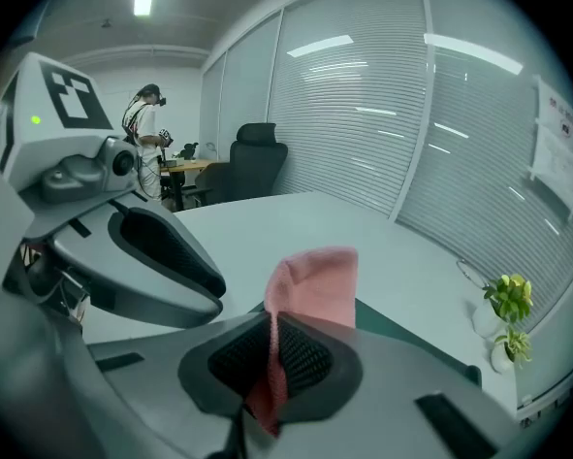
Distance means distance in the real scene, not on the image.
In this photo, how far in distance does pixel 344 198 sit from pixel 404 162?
35.2 centimetres

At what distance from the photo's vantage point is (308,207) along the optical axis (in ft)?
1.89

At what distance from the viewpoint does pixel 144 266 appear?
0.181 ft

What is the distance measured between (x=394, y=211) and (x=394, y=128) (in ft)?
1.25

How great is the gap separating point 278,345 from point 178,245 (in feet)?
0.36

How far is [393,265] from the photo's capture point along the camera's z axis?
0.32m

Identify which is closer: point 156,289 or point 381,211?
point 156,289

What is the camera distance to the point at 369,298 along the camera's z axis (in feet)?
0.73

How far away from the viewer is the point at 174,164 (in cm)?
124.0

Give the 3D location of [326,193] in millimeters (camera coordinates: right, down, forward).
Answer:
(235, -212, 841)

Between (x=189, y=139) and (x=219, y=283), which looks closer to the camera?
(x=219, y=283)

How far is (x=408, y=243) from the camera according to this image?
17.43 inches

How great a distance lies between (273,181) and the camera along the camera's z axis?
1.02 meters

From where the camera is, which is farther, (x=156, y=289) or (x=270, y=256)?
(x=270, y=256)

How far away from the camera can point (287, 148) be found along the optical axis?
0.93 metres

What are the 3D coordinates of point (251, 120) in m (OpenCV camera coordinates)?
(-0.304, -0.998, 1.147)

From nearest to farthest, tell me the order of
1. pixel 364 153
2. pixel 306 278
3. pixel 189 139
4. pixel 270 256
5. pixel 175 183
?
pixel 306 278, pixel 270 256, pixel 364 153, pixel 175 183, pixel 189 139

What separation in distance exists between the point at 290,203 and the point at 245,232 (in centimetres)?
28.6

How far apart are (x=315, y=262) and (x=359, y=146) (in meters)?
0.78

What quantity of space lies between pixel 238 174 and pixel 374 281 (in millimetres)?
1121

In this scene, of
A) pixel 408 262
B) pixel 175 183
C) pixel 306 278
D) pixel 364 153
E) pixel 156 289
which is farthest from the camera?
pixel 175 183

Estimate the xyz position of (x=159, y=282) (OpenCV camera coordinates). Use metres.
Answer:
(-0.066, 0.027, 0.058)

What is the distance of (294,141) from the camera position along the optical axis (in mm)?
916
